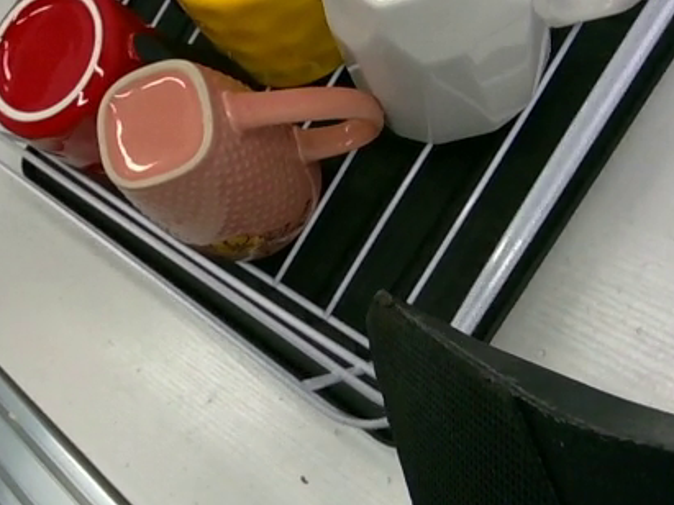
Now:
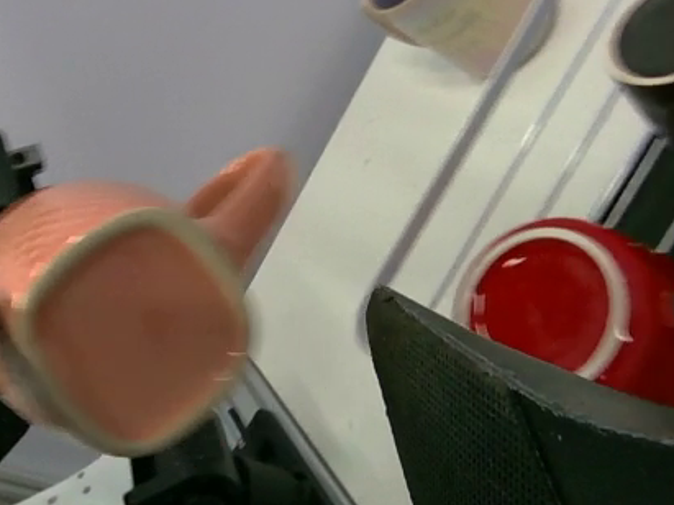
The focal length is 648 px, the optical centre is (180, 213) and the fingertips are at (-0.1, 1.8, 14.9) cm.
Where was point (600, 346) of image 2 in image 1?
[83, 76]
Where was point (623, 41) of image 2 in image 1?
out of view
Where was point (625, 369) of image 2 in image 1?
[91, 91]
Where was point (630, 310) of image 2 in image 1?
[103, 48]
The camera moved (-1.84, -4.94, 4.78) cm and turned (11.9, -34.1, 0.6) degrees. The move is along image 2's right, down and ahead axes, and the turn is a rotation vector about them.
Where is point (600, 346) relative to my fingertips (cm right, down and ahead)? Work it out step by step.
Same point in image 1: (83, 76)
Lens distortion: small
Corrected for the turn = (83, 76) rotated by (-11.9, 34.1, -0.6) degrees = (489, 209)
Shift in y = 209 − 346 = -137 px
Pixels from centre = 209 − 213 = -4 px
Depth = (focal length × move down − pixels from centre × move ahead) ÷ shift = (648 × (-4.94) − (-4) × 4.78) ÷ (-137) = (-3201.12 − (-19.12)) ÷ (-137) = -3182 ÷ (-137) = 23.2 cm
Right of the camera ≈ 15.3 cm
Down from the camera ≈ 4.8 cm
Offset = (right, down, depth) − fingertips = (15.3, 4.8, 23.2) − (-0.1, 1.8, 14.9) = (15.4, 3.0, 8.3) cm
Between the fingers? no
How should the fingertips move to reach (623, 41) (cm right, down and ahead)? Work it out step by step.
Same point in image 1: out of view, so can't triangulate
Depth by eye ≈ 26.8 cm
Right of the camera ≈ 18.7 cm
Down from the camera ≈ -7.2 cm
Offset = (right, down, depth) − fingertips = (18.7, -7.2, 26.8) − (-0.1, 1.8, 14.9) = (18.8, -9.0, 11.9) cm
Between the fingers? no
